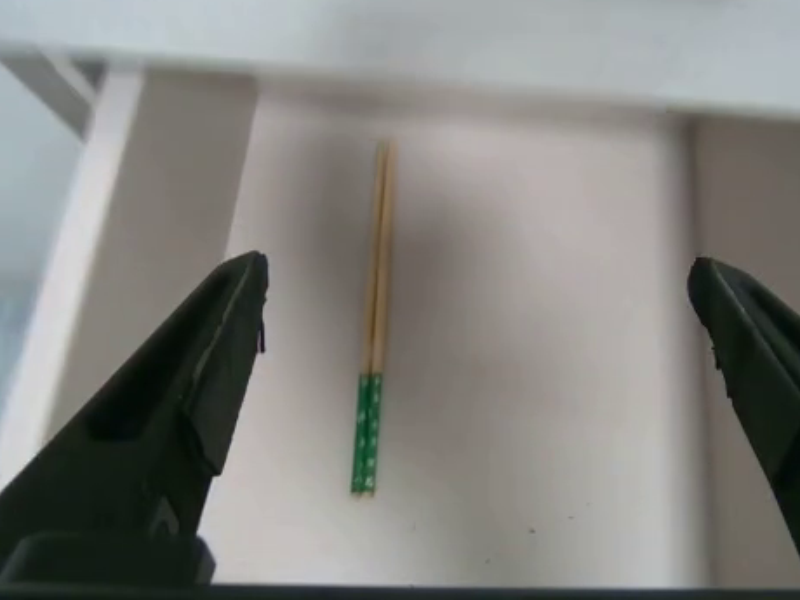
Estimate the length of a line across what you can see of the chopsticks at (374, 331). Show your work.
Physical size ≈ 23.9 cm
Edge pixels: (362, 495), (388, 143)
Size in pixels = √((388 − 362)² + (495 − 143)²) = 353 px
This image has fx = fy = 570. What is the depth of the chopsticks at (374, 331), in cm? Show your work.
Distance from the camera = focal length × physical size ÷ size in pixels = 570 × 23.9 ÷ 353 = 38.6 cm
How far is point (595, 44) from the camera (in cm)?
20.5
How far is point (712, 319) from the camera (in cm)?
11.6
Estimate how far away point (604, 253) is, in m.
0.388
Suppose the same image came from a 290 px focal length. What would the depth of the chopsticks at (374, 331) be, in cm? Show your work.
Distance from the camera = focal length × physical size ÷ size in pixels = 290 × 23.9 ÷ 353 = 19.6 cm
